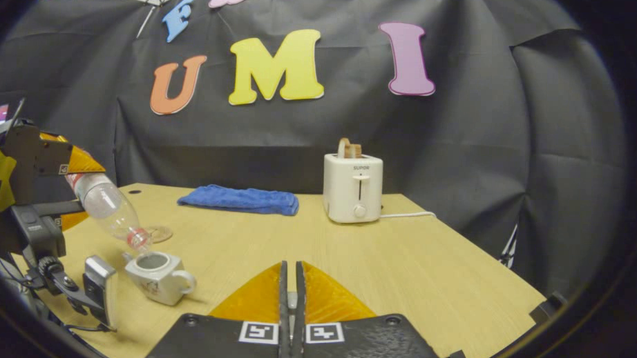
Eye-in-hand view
Is the surface at (450, 56) nearer than 270 millimetres to the camera or not?
no
Which is closer: the surface at (365, 224), the surface at (307, 25)?
the surface at (365, 224)
How much distance separates the camera from the surface at (443, 105)?
584 millimetres
i need the depth for the surface at (374, 174)
478 millimetres
For this image, determine the depth of the surface at (140, 201).
552 millimetres
From where this photo was taken, how far away is the surface at (302, 167)?
729 millimetres
